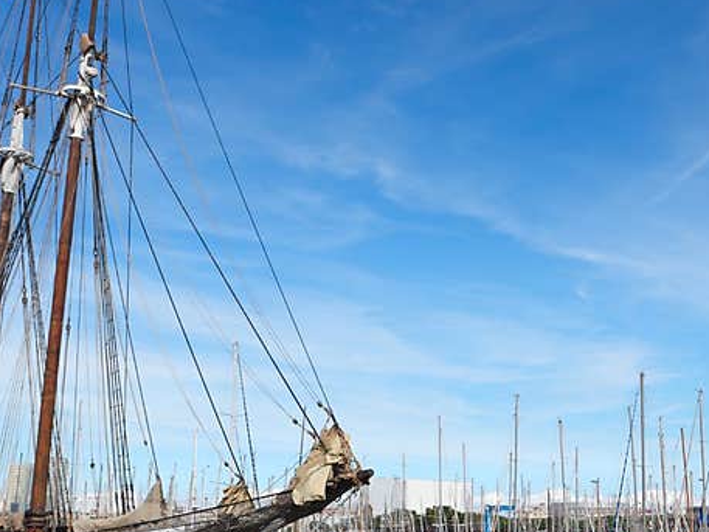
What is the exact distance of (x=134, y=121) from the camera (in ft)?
94.4

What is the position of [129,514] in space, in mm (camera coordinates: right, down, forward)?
(-6110, 6852, 24285)

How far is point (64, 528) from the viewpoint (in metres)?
27.1

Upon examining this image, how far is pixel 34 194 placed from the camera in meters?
31.0

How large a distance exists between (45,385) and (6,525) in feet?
19.2

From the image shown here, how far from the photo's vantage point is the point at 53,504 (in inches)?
1332

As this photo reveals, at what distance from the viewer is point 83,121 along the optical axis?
28.4 meters

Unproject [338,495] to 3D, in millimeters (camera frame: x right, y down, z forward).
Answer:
(-349, 5442, 20382)

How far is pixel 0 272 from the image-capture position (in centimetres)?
3123

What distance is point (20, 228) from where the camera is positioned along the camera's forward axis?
31639 mm

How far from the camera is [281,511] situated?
21118mm

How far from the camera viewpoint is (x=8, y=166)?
36350 mm

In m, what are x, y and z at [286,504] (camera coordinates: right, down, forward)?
(-1.61, 5.75, 20.79)
